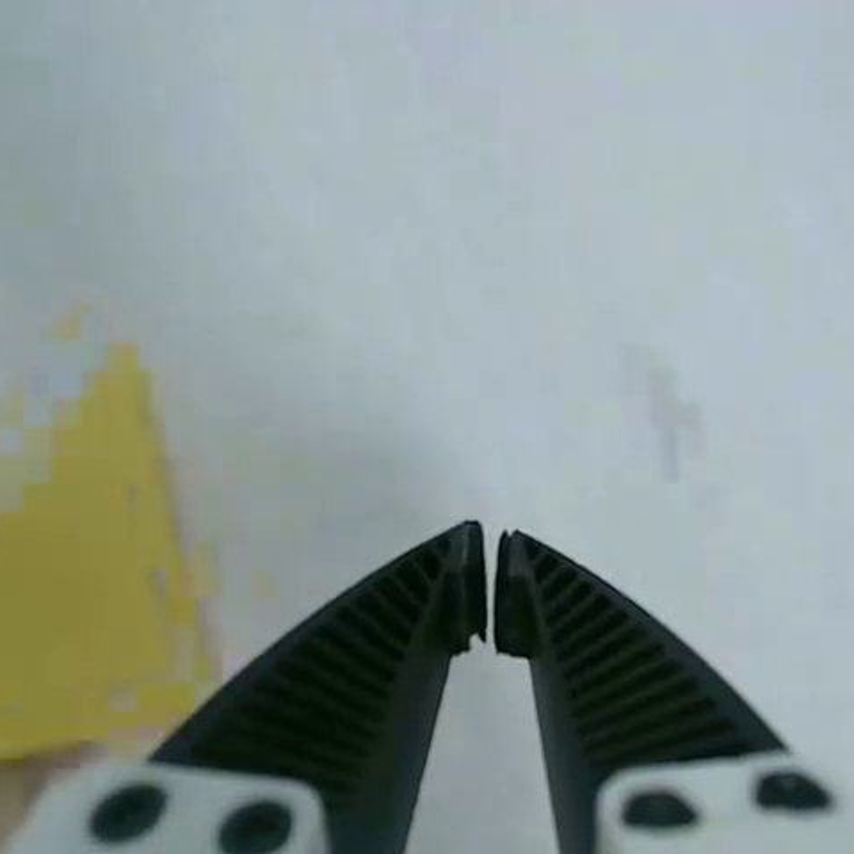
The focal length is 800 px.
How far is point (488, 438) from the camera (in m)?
0.164
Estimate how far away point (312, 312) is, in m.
0.163
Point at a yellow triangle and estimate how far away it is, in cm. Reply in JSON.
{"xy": [70, 644], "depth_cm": 17.0}
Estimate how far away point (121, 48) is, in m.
0.160
